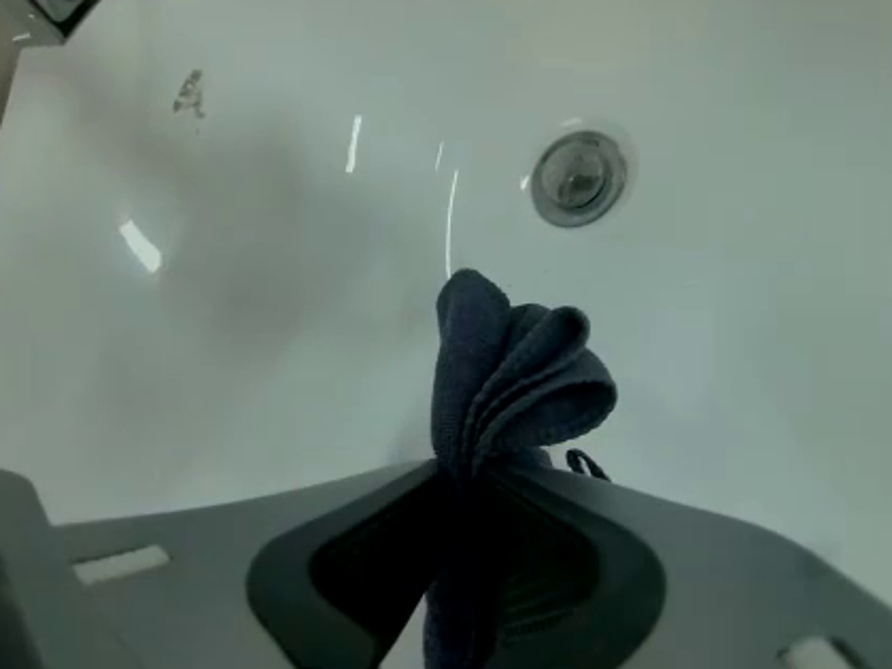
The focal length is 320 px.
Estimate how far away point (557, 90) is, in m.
0.197
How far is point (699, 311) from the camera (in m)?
0.150
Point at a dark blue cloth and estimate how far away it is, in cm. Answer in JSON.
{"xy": [521, 383], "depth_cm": 10.2}
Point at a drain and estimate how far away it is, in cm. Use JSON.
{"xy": [582, 173], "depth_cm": 19.8}
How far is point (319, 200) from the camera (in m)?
0.221
